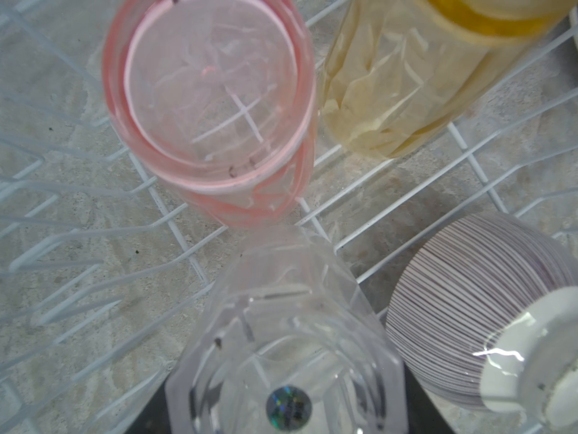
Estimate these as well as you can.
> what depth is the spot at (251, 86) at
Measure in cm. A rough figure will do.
8 centimeters
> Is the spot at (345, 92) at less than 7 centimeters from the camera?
no
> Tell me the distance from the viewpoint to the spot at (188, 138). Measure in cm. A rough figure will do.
7 centimeters
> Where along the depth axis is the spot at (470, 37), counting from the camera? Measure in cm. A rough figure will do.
8 centimeters
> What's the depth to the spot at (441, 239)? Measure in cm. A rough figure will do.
13 centimeters
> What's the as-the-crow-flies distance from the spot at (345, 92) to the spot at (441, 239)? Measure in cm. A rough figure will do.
9 centimeters
